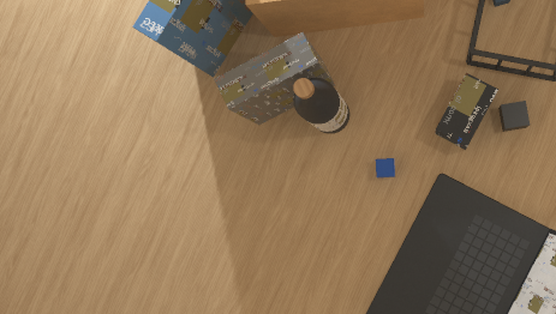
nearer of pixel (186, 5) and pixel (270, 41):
Pixel (186, 5).
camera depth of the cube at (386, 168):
132 centimeters.
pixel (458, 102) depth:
125 centimeters.
